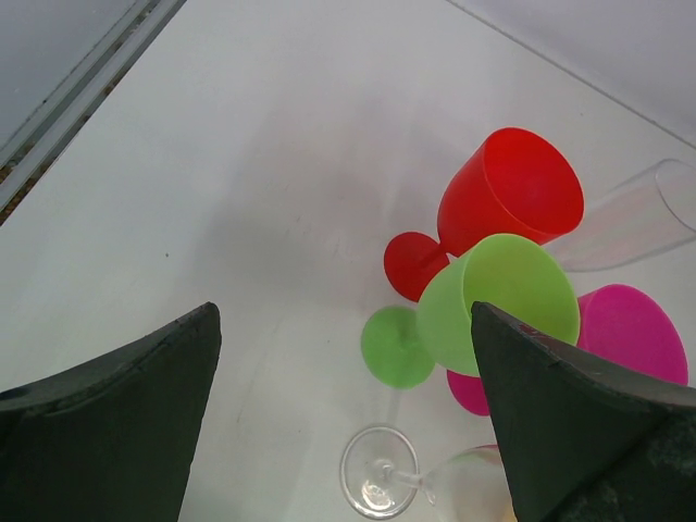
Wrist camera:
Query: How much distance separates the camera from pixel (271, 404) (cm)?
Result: Depth: 33.8 centimetres.
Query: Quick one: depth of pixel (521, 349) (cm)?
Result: The camera is 10.7 centimetres from pixel (521, 349).
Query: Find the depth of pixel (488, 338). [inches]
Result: 5.2 inches.
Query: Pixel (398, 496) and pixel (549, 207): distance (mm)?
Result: The distance is about 258 millimetres.
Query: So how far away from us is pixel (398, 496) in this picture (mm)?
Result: Its depth is about 344 millimetres.
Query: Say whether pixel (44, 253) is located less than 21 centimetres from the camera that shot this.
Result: No
